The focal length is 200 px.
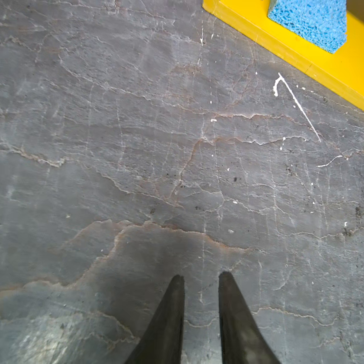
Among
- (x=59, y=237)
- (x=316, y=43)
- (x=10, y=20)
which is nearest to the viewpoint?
(x=59, y=237)

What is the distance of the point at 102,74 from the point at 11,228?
3.90 inches

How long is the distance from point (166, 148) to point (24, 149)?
7.9 centimetres

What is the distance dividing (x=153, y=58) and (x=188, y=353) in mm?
180

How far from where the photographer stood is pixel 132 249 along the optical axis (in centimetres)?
12.1

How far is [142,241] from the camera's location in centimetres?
12.3

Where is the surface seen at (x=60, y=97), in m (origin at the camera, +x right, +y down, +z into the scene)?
(-0.074, -0.049, 0.132)

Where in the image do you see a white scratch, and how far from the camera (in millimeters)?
(299, 106), 173 millimeters

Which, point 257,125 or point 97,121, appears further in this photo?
point 257,125

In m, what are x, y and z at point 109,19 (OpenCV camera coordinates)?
(-0.053, -0.113, 0.152)

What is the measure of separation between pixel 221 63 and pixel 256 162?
0.08 m

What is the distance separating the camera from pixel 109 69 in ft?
0.47

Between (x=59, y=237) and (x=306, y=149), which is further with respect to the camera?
(x=306, y=149)

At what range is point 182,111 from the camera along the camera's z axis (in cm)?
14.7

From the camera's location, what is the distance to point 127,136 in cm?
13.6

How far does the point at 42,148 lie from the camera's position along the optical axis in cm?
12.4

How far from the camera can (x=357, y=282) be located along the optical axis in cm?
14.5

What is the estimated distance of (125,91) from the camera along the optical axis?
0.466 feet
